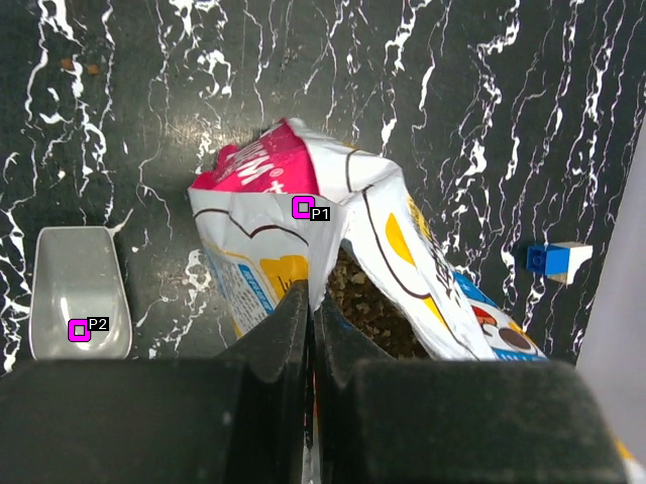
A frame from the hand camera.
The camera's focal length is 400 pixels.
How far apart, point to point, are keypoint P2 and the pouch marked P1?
32.2cm
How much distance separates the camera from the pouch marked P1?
15.6cm
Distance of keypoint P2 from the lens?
37.2cm
